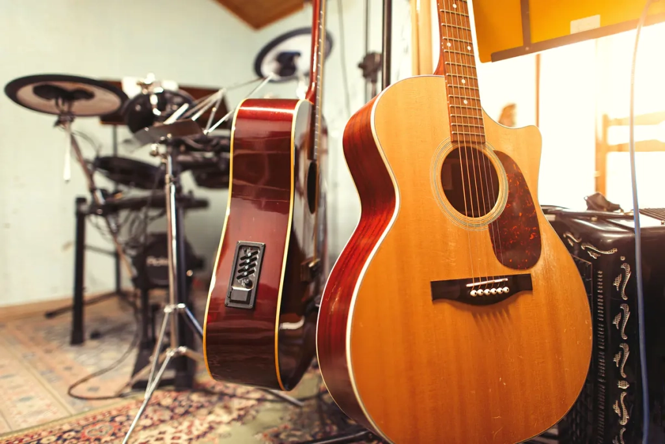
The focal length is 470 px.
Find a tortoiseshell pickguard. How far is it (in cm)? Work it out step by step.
Location: (517, 222)
Edge pixels: (507, 155), (518, 269)
Apparent size = sqrt((518 - 507)^2 + (269 - 155)^2) = 115 px
Real size ≈ 17.6 cm
Depth = focal length * real size / apparent size = 470 * 17.6 / 115 = 71.9 cm
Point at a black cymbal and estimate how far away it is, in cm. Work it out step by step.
Location: (65, 95)
Edge pixels: (4, 89), (125, 100)
Apparent size = sqrt((125 - 4)^2 + (100 - 89)^2) = 121 px
Real size ≈ 28.2 cm
Depth = focal length * real size / apparent size = 470 * 28.2 / 121 = 109.5 cm
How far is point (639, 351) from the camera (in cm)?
71.3
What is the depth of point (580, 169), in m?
1.065
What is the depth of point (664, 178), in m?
0.948
